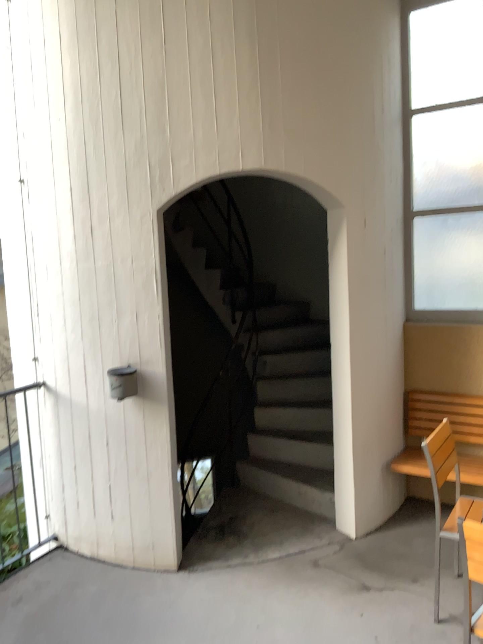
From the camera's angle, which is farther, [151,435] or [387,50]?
[387,50]

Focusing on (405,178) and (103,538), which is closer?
(103,538)

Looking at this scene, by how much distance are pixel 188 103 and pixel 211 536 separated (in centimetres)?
253

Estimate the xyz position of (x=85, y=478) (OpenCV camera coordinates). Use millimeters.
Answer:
(-906, 954, 3148)

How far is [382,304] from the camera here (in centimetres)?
350

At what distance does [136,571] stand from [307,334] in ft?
8.01

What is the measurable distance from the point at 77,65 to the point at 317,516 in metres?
3.07

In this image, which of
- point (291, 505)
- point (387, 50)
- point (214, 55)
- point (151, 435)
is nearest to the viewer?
point (214, 55)

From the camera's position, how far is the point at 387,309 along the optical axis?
3.62 metres

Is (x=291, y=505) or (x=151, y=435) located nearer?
(x=151, y=435)

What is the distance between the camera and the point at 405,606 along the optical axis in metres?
2.60

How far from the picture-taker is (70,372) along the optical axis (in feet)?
10.3

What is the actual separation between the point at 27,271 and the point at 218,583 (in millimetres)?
2126

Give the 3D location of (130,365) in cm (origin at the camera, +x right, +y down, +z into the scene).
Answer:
(-60, 27, 295)

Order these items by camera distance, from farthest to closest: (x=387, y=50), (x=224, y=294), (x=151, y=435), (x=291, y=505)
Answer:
(x=224, y=294), (x=291, y=505), (x=387, y=50), (x=151, y=435)

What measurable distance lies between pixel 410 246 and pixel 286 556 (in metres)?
2.21

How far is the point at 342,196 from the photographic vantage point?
10.2ft

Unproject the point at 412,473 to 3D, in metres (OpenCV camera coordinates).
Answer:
(1.03, 0.94, 3.21)

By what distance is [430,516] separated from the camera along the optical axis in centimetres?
356

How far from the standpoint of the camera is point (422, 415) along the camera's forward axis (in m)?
3.70

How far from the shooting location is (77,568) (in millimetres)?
3043

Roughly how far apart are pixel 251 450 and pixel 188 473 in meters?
1.01

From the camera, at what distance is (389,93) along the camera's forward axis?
362 centimetres
